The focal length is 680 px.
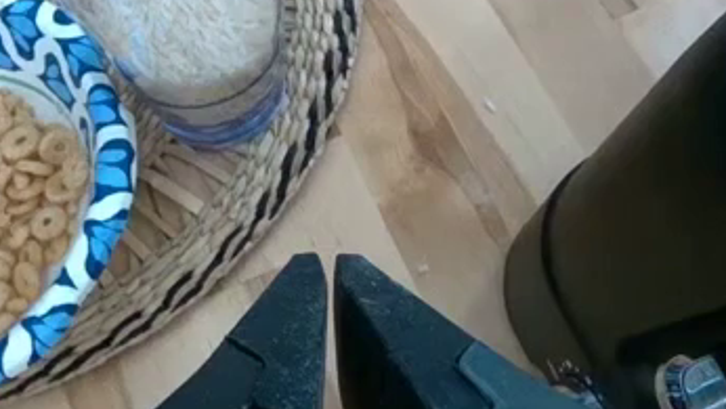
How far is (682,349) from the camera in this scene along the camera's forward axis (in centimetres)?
15.7

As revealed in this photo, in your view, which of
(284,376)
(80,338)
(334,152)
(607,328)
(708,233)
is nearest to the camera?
(284,376)

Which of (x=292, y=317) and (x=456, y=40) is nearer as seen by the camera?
(x=292, y=317)

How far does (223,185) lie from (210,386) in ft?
0.733

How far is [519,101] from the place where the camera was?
0.299 metres

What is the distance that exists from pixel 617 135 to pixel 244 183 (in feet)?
0.510

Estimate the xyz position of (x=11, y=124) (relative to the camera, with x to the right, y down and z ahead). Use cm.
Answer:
(-15.0, -3.4, 27.4)

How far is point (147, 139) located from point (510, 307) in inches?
6.48

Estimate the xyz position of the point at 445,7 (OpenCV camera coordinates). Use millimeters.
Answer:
(37, -91, 316)

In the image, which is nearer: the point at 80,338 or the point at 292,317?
the point at 292,317

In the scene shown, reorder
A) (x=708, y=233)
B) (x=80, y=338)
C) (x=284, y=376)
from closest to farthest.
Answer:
(x=284, y=376) → (x=708, y=233) → (x=80, y=338)

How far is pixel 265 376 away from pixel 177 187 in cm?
22.8

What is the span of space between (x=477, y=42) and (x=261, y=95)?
0.106 m

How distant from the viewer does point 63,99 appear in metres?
0.275

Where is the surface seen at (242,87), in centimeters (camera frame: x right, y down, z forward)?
(-4.5, -4.3, 24.5)

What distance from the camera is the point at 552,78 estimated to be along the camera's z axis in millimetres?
302

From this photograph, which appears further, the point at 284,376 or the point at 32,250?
the point at 32,250

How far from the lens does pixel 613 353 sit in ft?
0.621

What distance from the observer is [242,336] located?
75mm

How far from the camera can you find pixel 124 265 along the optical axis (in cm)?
27.1

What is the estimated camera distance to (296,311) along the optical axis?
83mm

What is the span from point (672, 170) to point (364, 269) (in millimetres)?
74

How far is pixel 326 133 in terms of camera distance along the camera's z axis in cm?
28.9
